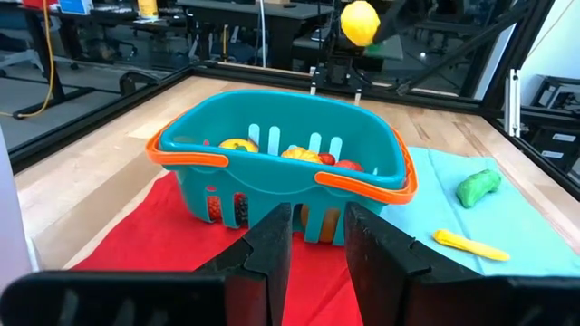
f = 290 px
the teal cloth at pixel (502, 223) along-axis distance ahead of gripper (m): 0.208
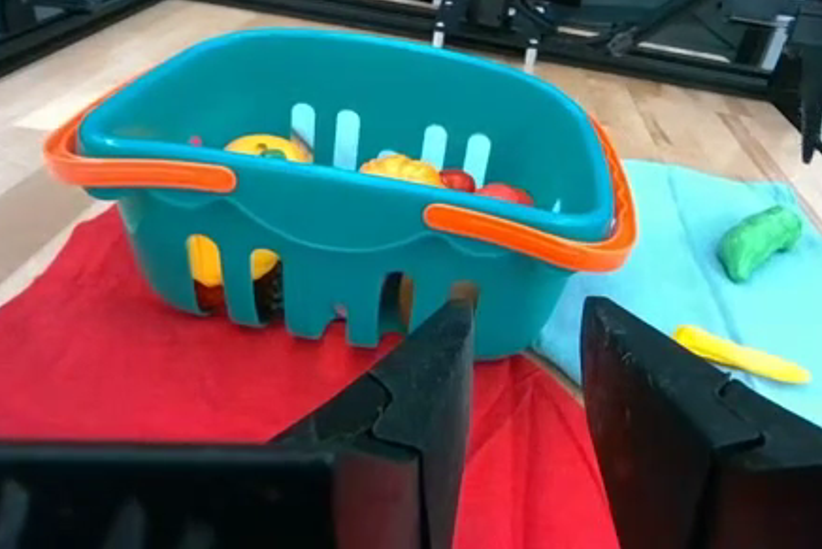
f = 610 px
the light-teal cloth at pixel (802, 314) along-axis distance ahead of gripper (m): 0.230
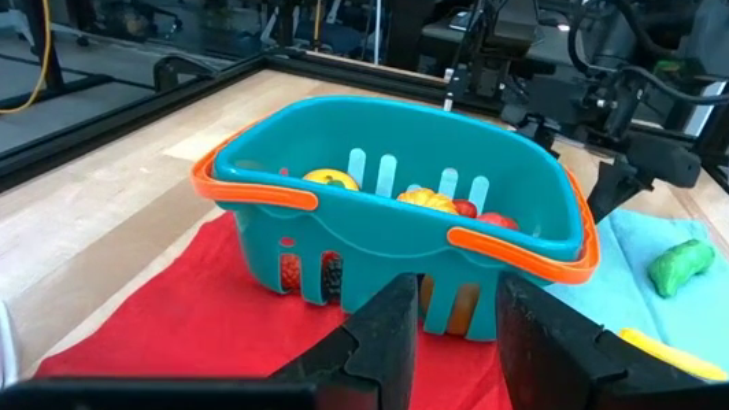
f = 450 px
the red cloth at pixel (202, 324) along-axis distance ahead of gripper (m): 0.130
